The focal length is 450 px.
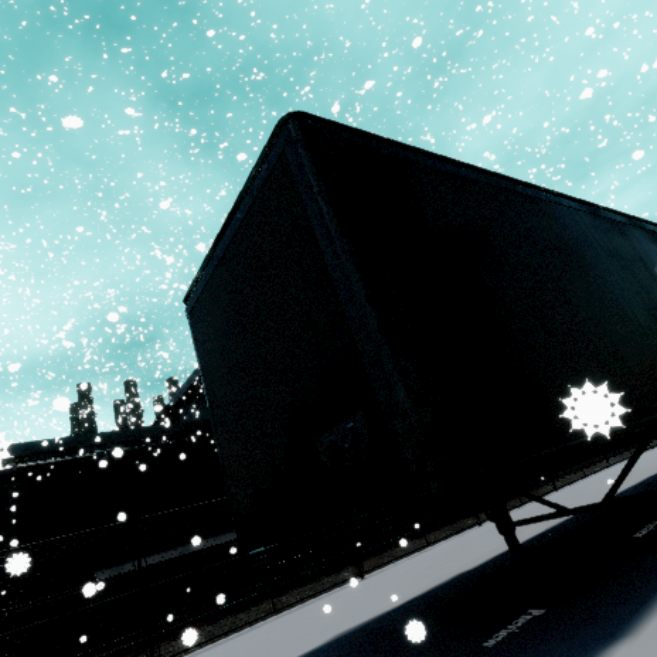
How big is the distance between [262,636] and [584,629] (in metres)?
5.99

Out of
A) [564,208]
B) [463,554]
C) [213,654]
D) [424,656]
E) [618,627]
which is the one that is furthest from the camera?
[463,554]

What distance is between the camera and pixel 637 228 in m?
6.80

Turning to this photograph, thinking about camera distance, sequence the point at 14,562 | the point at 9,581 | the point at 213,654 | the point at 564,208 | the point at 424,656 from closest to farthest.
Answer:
1. the point at 424,656
2. the point at 14,562
3. the point at 564,208
4. the point at 213,654
5. the point at 9,581

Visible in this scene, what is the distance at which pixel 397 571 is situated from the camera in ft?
29.8

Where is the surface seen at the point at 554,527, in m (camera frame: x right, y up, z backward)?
(3.28, -2.91, -6.66)

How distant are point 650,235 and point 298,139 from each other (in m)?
6.22

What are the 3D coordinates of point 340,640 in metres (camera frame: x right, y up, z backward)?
(0.10, -2.88, -4.09)

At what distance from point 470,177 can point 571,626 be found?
3.65 metres

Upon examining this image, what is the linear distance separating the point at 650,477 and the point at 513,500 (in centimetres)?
589

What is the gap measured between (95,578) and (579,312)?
11975 mm

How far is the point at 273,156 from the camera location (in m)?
3.45

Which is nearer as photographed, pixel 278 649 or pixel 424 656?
pixel 424 656

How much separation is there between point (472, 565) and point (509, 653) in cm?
338

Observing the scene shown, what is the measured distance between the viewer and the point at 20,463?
972 inches

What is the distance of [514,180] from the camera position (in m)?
5.10

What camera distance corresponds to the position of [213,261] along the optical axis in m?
4.39

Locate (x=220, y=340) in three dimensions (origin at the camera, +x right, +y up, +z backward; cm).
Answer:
(-105, -12, -432)

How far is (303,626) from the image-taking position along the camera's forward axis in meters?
7.20

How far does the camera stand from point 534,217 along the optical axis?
15.9 ft

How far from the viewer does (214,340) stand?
443cm

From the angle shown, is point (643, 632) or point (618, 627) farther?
point (618, 627)

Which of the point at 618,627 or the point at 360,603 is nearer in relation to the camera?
the point at 618,627
